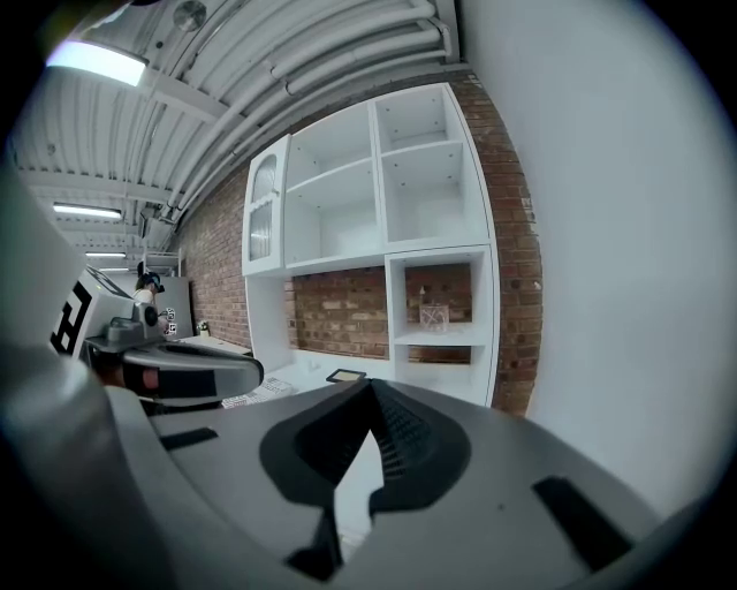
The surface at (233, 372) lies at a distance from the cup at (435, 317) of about 48.5 centimetres.
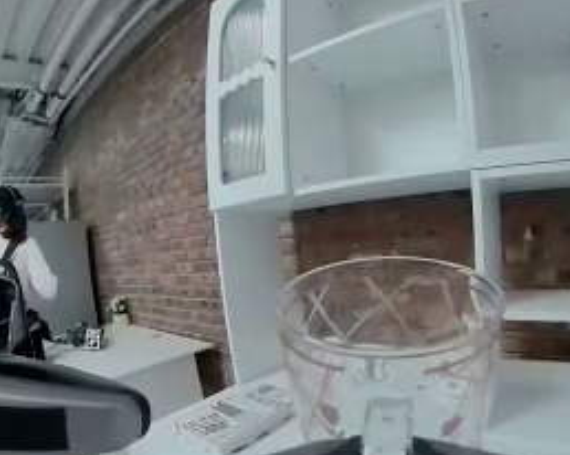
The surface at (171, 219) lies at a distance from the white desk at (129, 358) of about 73.3 centimetres.
